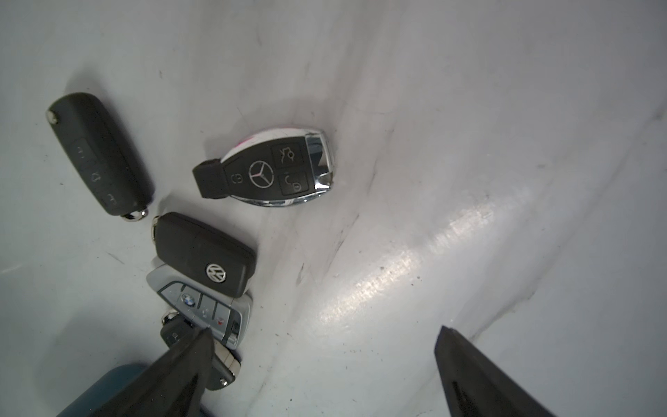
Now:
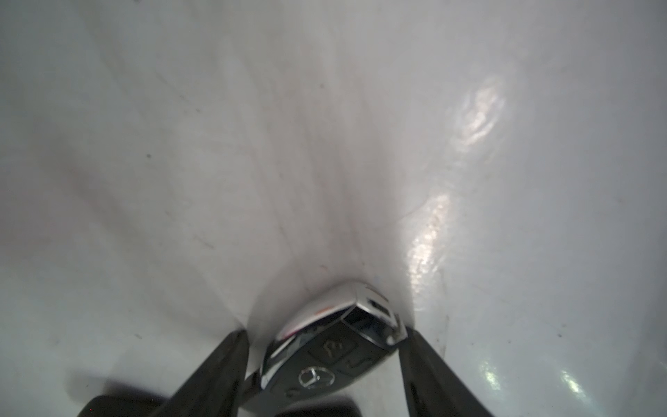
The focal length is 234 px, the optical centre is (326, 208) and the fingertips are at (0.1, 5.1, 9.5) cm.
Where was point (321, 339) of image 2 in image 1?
[285, 142]
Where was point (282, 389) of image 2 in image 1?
[233, 170]
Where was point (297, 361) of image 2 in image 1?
[259, 150]
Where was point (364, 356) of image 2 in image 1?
[300, 178]
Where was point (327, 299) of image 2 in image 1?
[303, 128]
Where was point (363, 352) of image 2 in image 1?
[302, 174]
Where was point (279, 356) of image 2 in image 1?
[251, 140]
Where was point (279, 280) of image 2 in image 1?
[281, 103]
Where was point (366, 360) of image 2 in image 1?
[298, 184]
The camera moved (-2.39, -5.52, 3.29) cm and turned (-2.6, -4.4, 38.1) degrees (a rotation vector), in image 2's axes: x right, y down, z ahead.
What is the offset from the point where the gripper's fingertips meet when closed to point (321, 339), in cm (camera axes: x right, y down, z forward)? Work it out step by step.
Same point in image 1: (285, 142)
Lens distortion: small, but non-square pixels can throw off triangulation
Estimated depth ≈ 7.3 cm
Right of the camera ≈ -0.2 cm
Down from the camera ≈ 3.8 cm
Offset = (right, down, depth) - fingertips = (-0.2, 3.8, 7.3) - (0.1, 5.1, 9.5) = (-0.3, -1.3, -2.2) cm
Between the fingers? no
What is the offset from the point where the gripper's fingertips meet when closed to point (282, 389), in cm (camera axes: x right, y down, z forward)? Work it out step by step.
Same point in image 1: (233, 170)
Lens distortion: small, but non-square pixels can throw off triangulation
Estimated depth ≈ 8.5 cm
Right of the camera ≈ -1.6 cm
Down from the camera ≈ 6.2 cm
Offset = (right, down, depth) - fingertips = (-1.6, 6.2, 8.5) - (0.1, 5.1, 9.5) = (-1.7, 1.1, -1.0) cm
Between the fingers? yes
